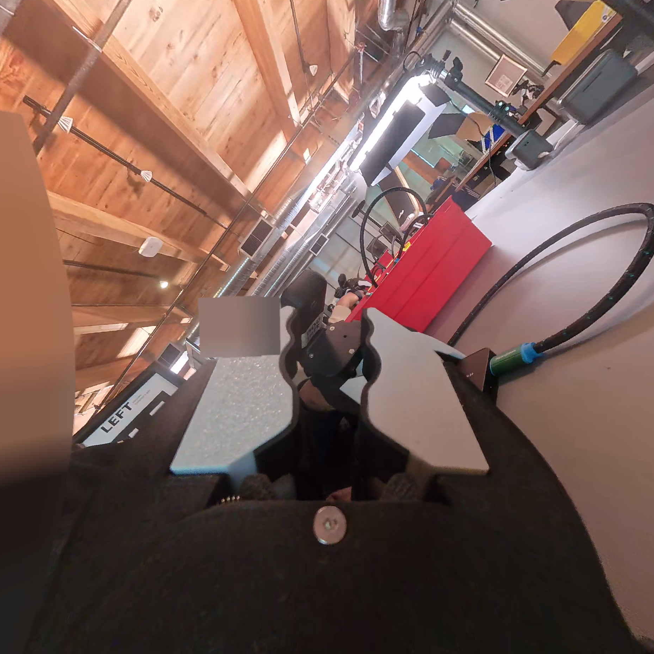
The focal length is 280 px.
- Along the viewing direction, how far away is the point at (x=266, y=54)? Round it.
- 307 cm.
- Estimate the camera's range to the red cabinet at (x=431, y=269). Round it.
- 44 cm.
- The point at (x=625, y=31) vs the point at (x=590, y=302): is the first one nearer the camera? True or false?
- False.
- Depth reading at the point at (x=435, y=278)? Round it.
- 44 cm.
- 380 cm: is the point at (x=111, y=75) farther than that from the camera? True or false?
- False.
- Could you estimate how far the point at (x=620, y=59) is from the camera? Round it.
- 41 cm.
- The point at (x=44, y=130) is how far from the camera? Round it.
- 171 cm.
